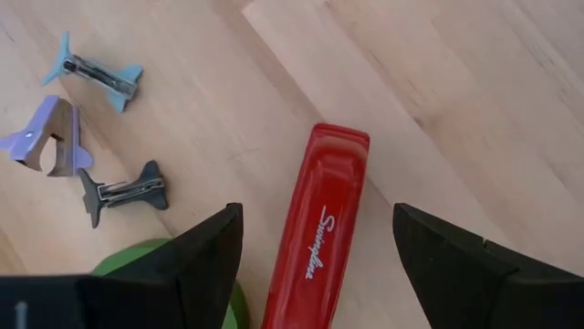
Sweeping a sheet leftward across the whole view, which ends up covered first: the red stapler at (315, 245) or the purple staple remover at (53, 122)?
the red stapler

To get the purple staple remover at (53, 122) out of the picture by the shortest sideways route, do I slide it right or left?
left

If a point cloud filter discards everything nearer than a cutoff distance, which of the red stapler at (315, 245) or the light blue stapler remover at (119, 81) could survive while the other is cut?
the light blue stapler remover

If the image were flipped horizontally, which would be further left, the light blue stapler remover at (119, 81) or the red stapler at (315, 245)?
the red stapler

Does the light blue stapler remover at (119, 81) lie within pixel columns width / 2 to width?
no

